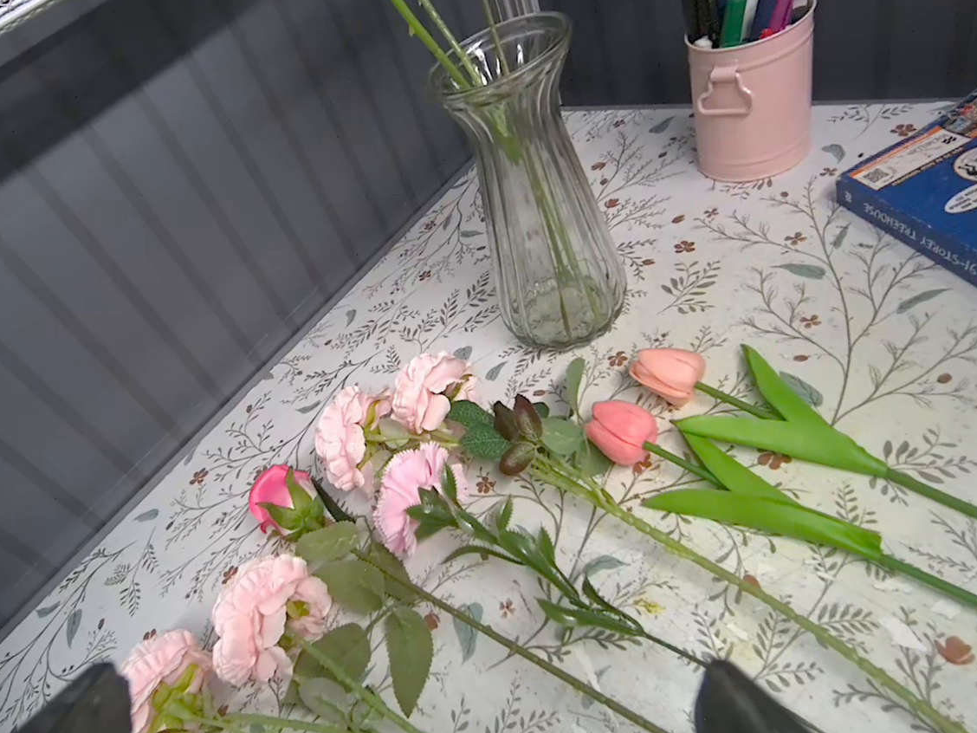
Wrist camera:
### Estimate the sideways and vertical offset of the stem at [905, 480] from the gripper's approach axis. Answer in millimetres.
right 265, then down 105

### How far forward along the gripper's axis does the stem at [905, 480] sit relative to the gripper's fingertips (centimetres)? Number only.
18.6

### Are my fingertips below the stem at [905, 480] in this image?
yes

